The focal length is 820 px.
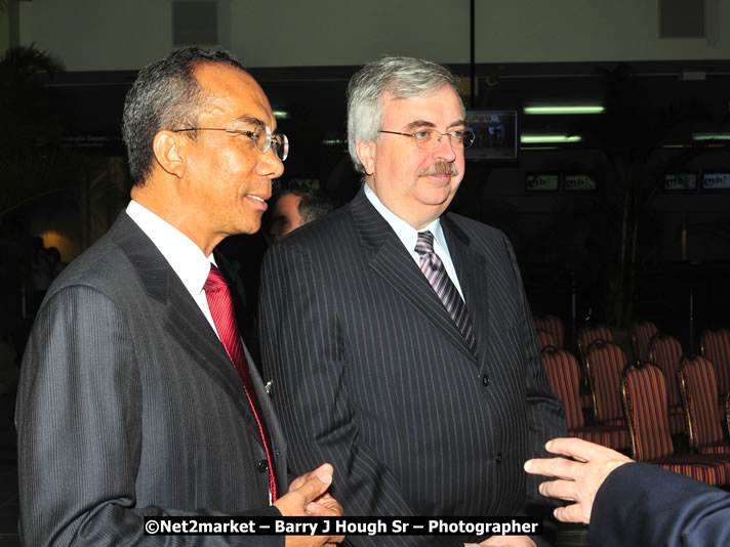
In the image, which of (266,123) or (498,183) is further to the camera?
(498,183)

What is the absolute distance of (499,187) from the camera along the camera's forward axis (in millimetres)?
21052

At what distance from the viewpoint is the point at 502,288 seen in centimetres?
207

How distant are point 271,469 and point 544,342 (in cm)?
544

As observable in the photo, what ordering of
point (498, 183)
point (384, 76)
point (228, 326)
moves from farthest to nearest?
point (498, 183) → point (384, 76) → point (228, 326)

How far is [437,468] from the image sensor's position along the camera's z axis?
1.80 metres

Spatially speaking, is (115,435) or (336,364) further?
(336,364)

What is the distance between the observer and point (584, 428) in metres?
5.28

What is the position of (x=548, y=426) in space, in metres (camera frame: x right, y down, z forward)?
(0.46, 0.38, 2.05)

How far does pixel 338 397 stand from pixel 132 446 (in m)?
0.62

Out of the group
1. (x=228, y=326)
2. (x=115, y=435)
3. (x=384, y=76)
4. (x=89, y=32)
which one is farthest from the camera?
(x=89, y=32)

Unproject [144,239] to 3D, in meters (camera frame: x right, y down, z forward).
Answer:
(-0.38, -0.06, 1.41)

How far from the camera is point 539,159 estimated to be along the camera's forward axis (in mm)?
20824

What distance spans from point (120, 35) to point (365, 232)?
8.48m

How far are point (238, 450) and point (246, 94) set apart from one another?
25.8 inches

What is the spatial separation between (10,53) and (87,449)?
741cm

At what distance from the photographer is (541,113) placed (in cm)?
1440

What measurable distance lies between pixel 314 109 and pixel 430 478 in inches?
449

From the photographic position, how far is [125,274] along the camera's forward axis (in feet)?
4.30

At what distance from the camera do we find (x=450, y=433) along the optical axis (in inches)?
71.4

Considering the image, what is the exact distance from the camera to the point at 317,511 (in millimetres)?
1376

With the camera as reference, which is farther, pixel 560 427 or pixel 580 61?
pixel 580 61

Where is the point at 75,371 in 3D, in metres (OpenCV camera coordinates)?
(-0.41, 0.14, 1.15)
